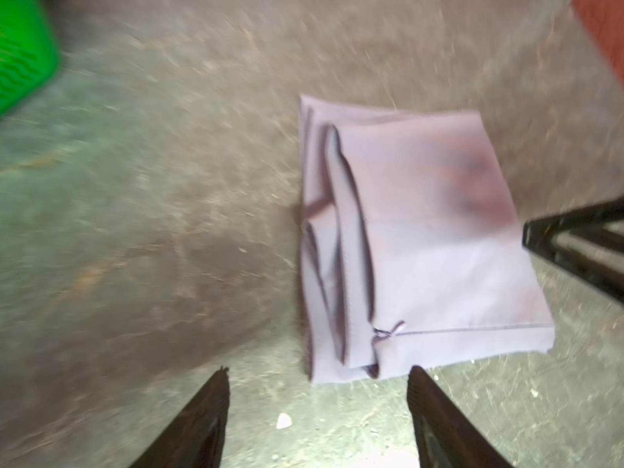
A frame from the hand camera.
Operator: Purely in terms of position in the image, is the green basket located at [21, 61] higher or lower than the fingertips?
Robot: higher
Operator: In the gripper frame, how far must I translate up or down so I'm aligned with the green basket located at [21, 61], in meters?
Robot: 0.106m up
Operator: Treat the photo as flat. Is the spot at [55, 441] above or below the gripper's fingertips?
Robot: below
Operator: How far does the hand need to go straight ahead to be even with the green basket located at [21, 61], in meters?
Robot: approx. 0.166m
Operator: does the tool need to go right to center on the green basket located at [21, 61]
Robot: no
